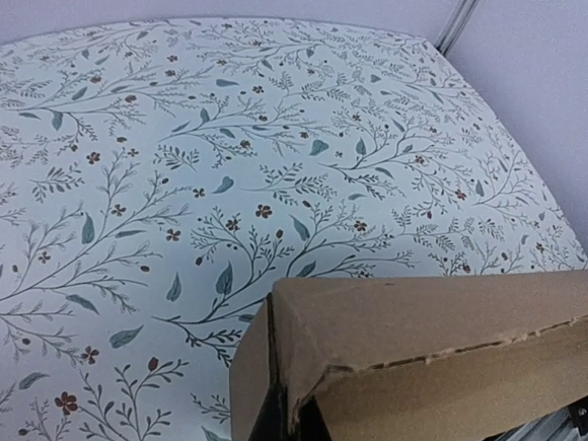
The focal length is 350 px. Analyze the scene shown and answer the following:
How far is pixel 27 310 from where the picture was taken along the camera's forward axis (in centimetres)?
23.3

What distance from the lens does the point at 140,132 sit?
0.364 m

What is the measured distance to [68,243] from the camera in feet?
0.903

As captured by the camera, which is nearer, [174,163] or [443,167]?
[174,163]

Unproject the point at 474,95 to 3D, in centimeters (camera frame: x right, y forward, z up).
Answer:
(38.3, 63.1, 26.3)

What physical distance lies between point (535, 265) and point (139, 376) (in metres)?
0.505

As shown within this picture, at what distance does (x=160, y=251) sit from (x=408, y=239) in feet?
0.855

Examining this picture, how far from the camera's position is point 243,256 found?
316mm

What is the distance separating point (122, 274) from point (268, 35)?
0.468 metres

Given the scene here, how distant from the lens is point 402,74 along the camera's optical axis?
1.915 feet

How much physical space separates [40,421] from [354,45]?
0.716 m

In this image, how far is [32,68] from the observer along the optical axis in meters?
0.384

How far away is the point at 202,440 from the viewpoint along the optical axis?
22.2cm

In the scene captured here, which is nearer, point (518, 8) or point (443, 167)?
point (443, 167)

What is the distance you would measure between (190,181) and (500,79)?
27.43 inches

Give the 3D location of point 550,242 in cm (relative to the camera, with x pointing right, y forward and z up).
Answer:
(41.1, 44.8, -3.5)

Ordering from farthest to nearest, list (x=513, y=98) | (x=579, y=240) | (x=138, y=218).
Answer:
(x=513, y=98), (x=579, y=240), (x=138, y=218)

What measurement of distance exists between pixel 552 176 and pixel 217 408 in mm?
704

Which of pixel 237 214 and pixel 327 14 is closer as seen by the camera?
pixel 237 214

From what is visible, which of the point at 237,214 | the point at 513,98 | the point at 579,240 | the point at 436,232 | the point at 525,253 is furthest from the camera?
the point at 513,98

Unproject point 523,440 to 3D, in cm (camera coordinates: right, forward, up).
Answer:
(25.4, 26.9, -24.1)

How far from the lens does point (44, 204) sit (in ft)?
0.943

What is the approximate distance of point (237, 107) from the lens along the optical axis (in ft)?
1.380
